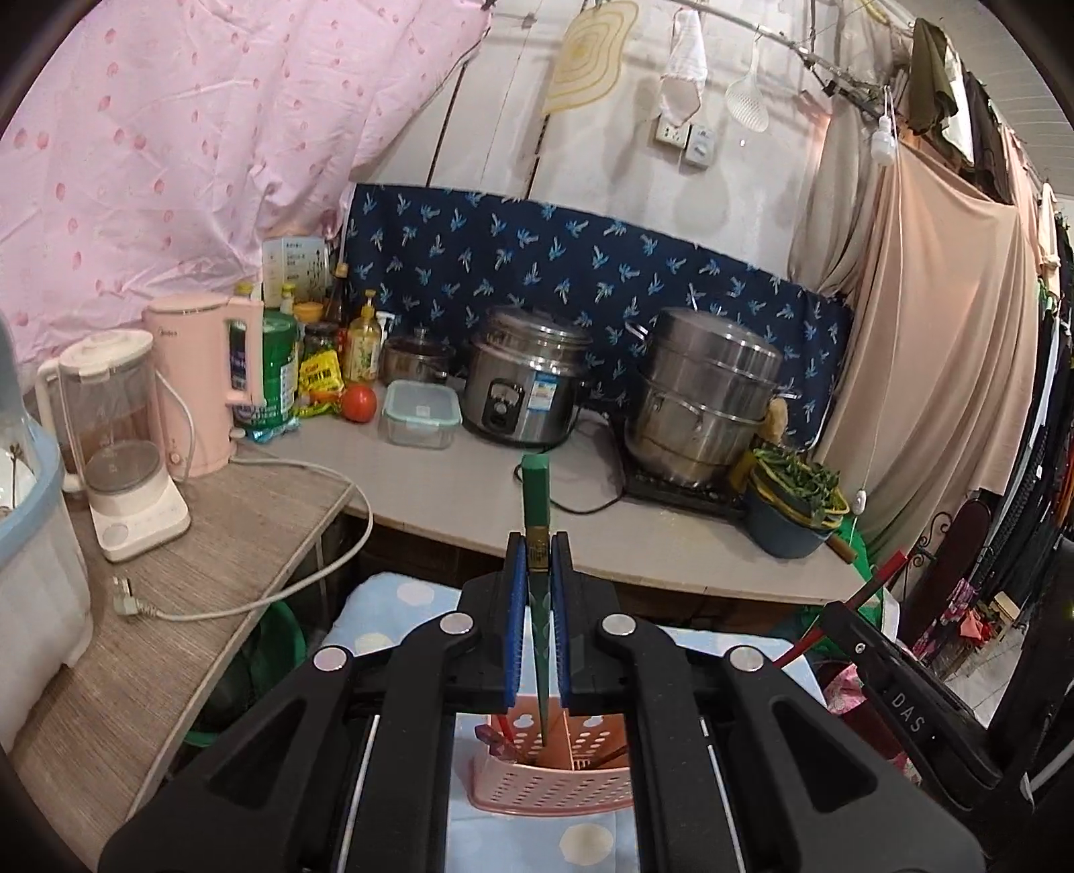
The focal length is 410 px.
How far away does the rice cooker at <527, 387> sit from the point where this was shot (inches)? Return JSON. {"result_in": 31.4}
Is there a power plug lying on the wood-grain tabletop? Yes, there is.
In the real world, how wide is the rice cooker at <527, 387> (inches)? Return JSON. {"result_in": 9.1}
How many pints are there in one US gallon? Eight pints
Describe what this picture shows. A black gripper holds a slim green object above a pink perforated basket in a home kitchen area, with appliances and pots on the counters and clothes hanging at the right.
